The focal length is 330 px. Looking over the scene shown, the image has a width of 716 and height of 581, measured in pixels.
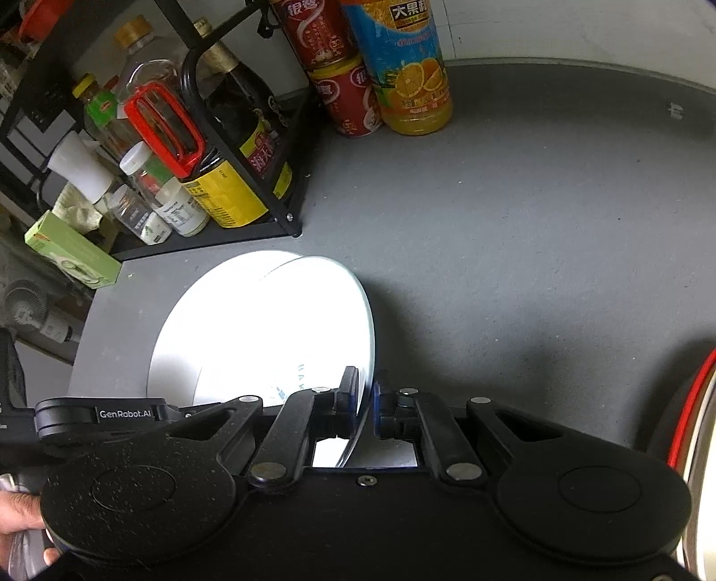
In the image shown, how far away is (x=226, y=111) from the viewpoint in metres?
0.23

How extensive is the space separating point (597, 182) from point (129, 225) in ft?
1.70

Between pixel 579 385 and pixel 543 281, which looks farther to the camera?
pixel 543 281

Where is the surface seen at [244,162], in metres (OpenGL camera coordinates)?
(-0.095, 0.101, -0.233)

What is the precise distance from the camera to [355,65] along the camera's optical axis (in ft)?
0.93

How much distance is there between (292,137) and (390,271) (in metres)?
0.17

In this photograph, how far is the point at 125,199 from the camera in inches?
12.43

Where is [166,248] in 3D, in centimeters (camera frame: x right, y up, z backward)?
(-25.9, 5.8, -37.2)

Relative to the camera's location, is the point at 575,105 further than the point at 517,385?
Yes

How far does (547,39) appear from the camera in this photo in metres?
0.25

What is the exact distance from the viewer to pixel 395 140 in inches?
13.22

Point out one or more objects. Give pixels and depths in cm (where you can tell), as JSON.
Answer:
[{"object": "large plate", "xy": [201, 321], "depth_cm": 22.4}, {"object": "black wire rack", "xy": [262, 191]}, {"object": "orange juice bottle", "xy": [402, 67], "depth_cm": 25.4}]

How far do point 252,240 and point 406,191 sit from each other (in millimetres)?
167

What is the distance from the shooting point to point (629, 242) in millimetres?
217

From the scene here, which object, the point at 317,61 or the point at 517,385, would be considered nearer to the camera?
the point at 517,385

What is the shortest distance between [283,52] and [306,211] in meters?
0.21

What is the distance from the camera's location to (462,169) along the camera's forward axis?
294 millimetres

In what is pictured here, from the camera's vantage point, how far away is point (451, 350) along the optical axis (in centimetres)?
23.4
